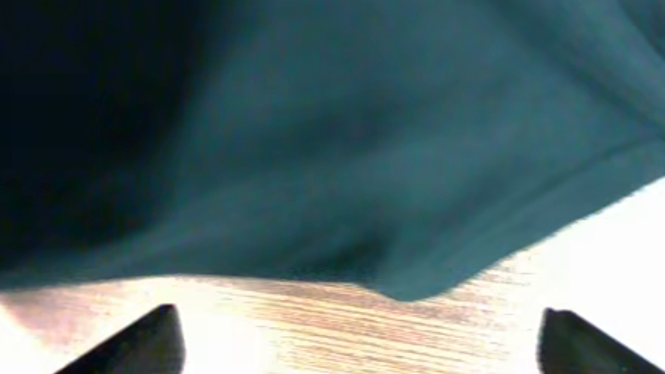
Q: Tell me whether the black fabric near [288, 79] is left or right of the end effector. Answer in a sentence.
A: The lateral correction needed for the black fabric near [288, 79] is to the left.
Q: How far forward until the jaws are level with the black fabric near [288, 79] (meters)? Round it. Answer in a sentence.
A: Moving straight along its axis, the tool tip reaches the level of the black fabric near [288, 79] after 0.11 m.
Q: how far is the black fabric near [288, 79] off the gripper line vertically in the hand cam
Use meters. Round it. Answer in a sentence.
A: In the eye-in-hand camera, the up/down gap between the gripper's aim and the black fabric near [288, 79] is 0.02 m up.
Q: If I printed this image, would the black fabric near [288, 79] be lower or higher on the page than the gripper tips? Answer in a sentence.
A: In the image, the black fabric near [288, 79] appears higher than the gripper tips.
